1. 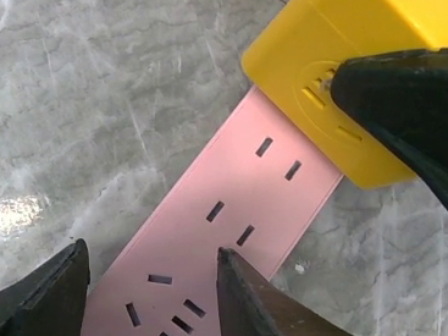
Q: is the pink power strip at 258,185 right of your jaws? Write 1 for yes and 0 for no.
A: 1
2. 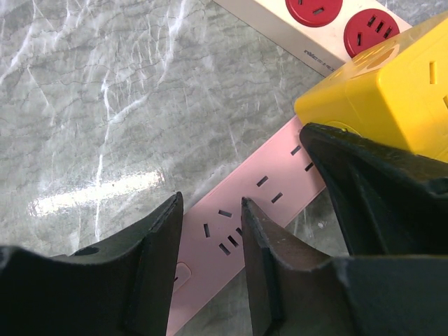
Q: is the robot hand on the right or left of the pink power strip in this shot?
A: left
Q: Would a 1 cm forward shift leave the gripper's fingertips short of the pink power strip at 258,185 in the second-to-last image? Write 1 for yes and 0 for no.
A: 1
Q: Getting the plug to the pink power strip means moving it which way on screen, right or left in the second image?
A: left
